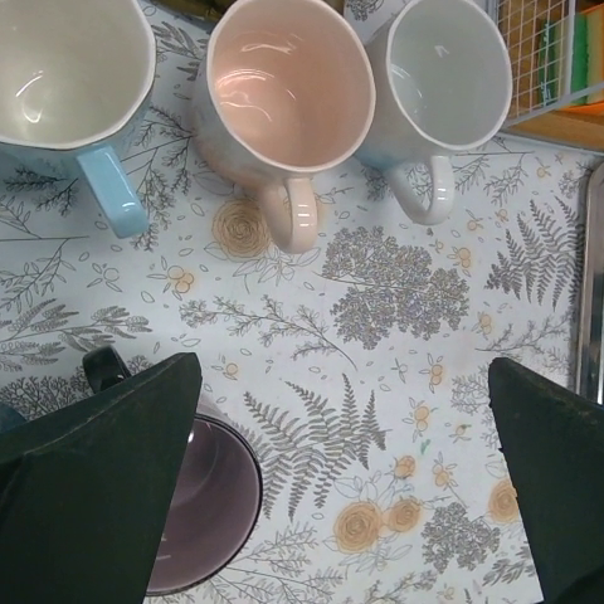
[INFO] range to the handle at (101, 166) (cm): 19.6
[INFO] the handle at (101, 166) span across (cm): 1.5
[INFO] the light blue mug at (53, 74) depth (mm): 273
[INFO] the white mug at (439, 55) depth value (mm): 316
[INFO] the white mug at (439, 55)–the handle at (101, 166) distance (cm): 22.5
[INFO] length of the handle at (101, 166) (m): 0.038
